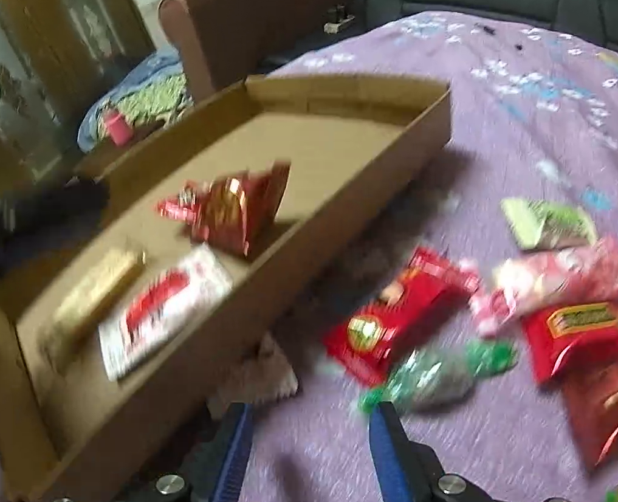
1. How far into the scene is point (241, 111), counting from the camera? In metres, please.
0.340 metres.
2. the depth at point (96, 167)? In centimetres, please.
124.4 centimetres.
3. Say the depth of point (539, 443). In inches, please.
4.3 inches.
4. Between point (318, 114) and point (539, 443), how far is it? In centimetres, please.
28.5 centimetres.
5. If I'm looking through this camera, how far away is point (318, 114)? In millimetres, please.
308 millimetres.
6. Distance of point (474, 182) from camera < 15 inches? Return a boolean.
True
